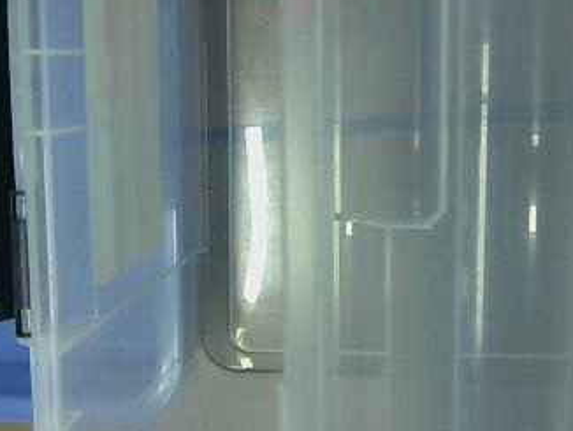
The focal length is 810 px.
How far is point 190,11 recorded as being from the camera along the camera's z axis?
0.372 meters

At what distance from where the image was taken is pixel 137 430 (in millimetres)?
333

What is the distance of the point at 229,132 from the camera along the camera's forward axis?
1.284ft

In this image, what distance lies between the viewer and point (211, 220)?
0.400 m
